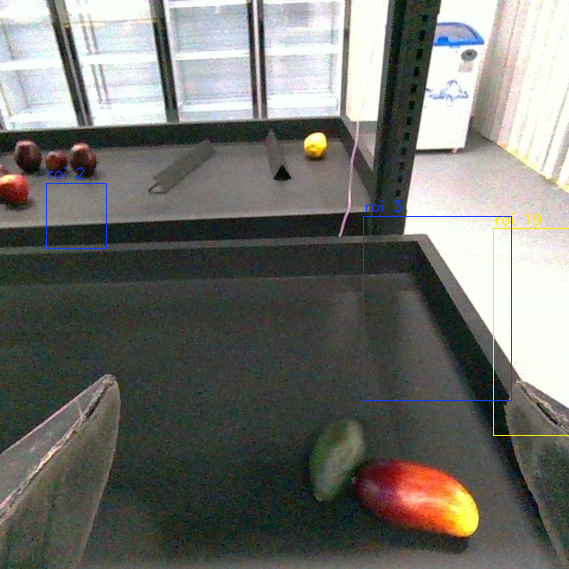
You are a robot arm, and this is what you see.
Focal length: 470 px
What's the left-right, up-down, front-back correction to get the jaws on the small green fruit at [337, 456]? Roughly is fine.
2 inches right; 13 inches down; 11 inches forward
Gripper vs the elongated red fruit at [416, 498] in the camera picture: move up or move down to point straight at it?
down
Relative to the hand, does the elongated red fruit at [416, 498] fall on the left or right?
right
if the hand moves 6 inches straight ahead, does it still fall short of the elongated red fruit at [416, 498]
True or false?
true
